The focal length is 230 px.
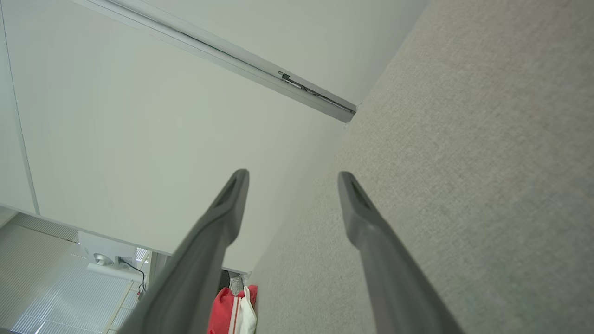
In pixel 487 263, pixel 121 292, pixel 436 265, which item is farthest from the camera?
pixel 121 292

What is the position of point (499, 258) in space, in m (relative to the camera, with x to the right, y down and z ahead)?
(0.120, 0.055, 0.128)

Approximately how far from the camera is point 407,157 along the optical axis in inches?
8.88

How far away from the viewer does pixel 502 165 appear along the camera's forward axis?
14.3 cm

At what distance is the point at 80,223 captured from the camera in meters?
1.003

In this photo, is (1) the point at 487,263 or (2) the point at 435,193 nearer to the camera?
(1) the point at 487,263

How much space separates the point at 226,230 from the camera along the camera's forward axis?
8.0 centimetres

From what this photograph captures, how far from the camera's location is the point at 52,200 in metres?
0.926

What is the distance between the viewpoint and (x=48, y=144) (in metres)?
0.771

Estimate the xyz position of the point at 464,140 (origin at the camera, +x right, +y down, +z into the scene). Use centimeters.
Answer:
(13.2, -1.9, 17.4)

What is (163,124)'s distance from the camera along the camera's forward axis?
72.3 centimetres

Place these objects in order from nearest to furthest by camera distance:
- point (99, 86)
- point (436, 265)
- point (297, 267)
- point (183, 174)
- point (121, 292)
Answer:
point (436, 265) < point (297, 267) < point (99, 86) < point (183, 174) < point (121, 292)

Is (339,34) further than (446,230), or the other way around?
(339,34)

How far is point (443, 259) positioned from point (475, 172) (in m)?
0.066

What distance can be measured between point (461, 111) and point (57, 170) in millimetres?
1238

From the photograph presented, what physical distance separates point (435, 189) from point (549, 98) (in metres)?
0.090

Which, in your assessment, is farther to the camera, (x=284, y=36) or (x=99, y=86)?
(x=99, y=86)

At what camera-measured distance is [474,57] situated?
0.194m

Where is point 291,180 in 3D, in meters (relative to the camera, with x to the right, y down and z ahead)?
(-0.017, 0.057, 0.849)

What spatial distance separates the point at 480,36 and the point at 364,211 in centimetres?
22.4

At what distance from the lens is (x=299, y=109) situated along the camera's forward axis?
0.691 meters

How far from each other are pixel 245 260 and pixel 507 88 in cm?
120.8

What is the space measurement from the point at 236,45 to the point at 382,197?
554mm
